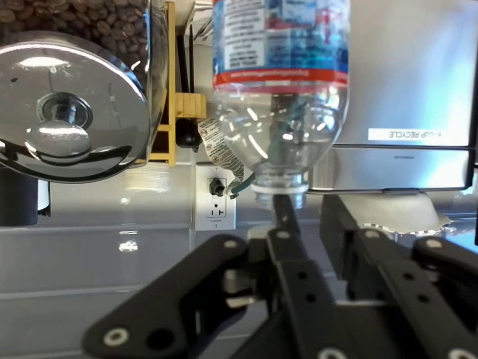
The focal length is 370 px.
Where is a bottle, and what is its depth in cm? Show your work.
Position in the image: (281, 99)
Edges: (214, 98), (349, 98)
Apparent size = 349 - 214 = 135 px
True size ≈ 6.1 cm
Depth = focal length × true size / apparent size = 370 × 6.1 / 135 = 16.7 cm
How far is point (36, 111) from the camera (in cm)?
26.3
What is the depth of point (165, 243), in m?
0.611
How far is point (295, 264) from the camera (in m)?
0.102
